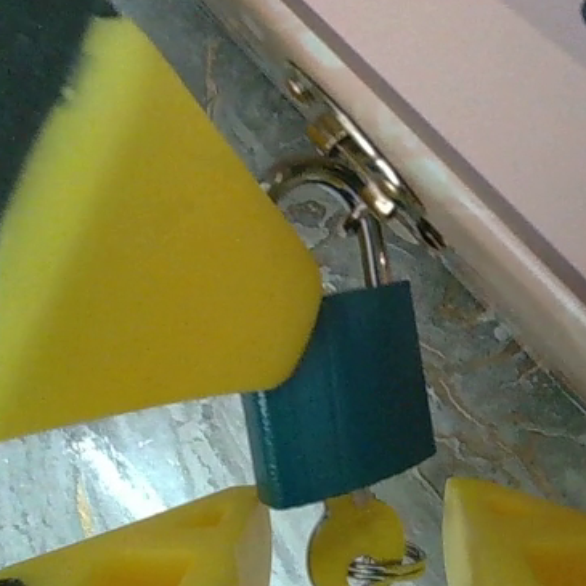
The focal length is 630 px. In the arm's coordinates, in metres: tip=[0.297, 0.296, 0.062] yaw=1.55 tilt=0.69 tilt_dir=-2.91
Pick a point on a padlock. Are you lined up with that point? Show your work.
Padlock: at (345, 387)
Spot straight below the gripper: (365, 506)
Gap right in the image ~ 0.001 m
Gap up in the image ~ 0.018 m
Image right, in the arm's axes = (cos(yaw), sin(yaw)) = (cos(1.55), sin(1.55)) = (0.021, 1.000)
Image up, in the arm's axes = (-sin(yaw), cos(yaw)) = (-1.000, 0.021)
Move = gap right * image right + gap up * image up = 0.001 * (0.021, 1.000) + 0.018 * (-1.000, 0.021) = (-0.018, 0.001) m
Goal = tip + move = (0.297, 0.296) + (-0.018, 0.001) = (0.279, 0.297) m
Distance to move = sqrt((-0.018)**2 + 0.001**2) = 0.018 m
Lined up (within 0.02 m)? 0.018 < 0.02, so yes
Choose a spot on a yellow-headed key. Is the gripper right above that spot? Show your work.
Yellow-headed key: at (357, 561)
Spot straight below the gripper: (365, 506)
Gap right in the image ~ -0.002 m
Gap up in the image ~ -0.008 m
Image right, in the arm's axes = (cos(yaw), sin(yaw)) = (cos(1.55), sin(1.55)) = (0.021, 1.000)
Image up, in the arm's axes = (-sin(yaw), cos(yaw)) = (-1.000, 0.021)
Move = gap right * image right + gap up * image up = -0.002 * (0.021, 1.000) + (-0.008) * (-1.000, 0.021) = (0.008, -0.002) m
Goal = tip + move = (0.297, 0.296) + (0.008, -0.002) = (0.305, 0.294) m
Distance to move = sqrt(0.008**2 + (-0.002)**2) = 0.008 m
Lined up (within 0.02 m)? 0.008 < 0.02, so yes
